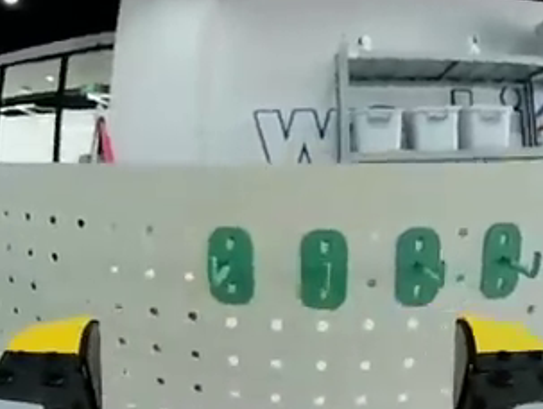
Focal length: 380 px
Operator: Calculate the distance from the surface at [414, 26] to the surface at [468, 284]. Round it.
Robot: about 275 centimeters
Operator: Calculate the distance from the surface at [76, 155] to the surface at [0, 128]. Round it.
Robot: about 126 centimeters
Operator: Calculate the distance from the surface at [540, 128] to the surface at [309, 2]. Round it.
Robot: about 200 centimeters
Operator: Depth estimate for the surface at [540, 128], please. Round it.
Robot: about 227 centimeters
Operator: How far is the surface at [0, 128] from where the picture was taken? Round it.
Robot: about 348 centimeters
